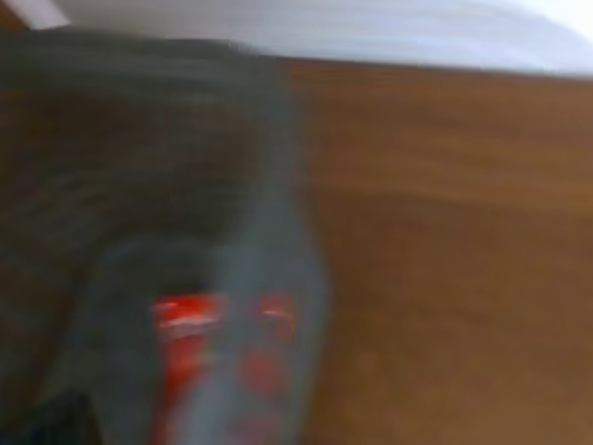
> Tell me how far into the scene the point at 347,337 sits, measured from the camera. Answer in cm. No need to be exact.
I'd say 58 cm.
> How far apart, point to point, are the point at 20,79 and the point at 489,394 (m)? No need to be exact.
Close to 0.42 m.
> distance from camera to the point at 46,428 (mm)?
Somewhere near 91 mm.
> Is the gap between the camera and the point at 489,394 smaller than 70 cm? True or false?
True
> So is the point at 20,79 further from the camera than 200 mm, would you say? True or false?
True
